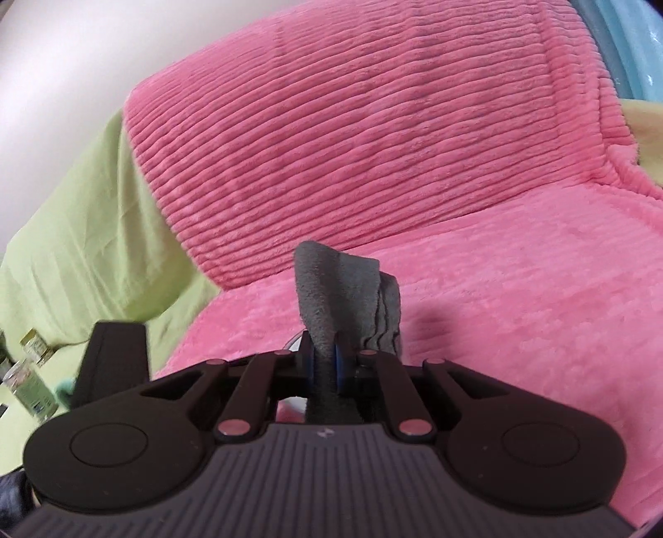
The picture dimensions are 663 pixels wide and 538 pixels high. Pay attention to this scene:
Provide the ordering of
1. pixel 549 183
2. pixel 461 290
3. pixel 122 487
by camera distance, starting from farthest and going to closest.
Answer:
pixel 549 183
pixel 461 290
pixel 122 487

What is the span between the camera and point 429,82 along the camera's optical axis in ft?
1.203

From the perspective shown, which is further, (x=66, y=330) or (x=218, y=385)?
(x=66, y=330)

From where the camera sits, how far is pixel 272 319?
0.399 meters

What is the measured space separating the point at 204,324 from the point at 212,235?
15.1 cm

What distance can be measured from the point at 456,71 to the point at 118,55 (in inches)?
29.50

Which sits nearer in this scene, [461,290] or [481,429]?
[481,429]

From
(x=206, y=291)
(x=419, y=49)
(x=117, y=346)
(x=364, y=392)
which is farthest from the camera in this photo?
(x=206, y=291)

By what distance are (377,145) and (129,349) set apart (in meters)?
0.386

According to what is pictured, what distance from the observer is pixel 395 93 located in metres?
0.374

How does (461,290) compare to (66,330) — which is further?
(66,330)

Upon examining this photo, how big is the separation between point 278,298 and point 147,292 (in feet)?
1.175

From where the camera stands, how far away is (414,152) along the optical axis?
1.328 feet

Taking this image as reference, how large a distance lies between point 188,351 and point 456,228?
0.431m

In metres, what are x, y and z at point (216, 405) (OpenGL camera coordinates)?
(-0.029, -0.038, -0.073)

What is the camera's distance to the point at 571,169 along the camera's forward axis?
37.6 centimetres

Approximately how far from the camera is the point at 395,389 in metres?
0.072

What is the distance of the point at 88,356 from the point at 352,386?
11.8 centimetres

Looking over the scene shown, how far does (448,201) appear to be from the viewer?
42.8cm

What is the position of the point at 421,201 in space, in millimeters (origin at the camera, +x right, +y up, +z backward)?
(142, 93, -432)

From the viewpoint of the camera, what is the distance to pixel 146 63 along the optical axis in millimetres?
513

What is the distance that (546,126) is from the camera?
14.46 inches

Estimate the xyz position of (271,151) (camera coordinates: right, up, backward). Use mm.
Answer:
(-77, 163, -422)
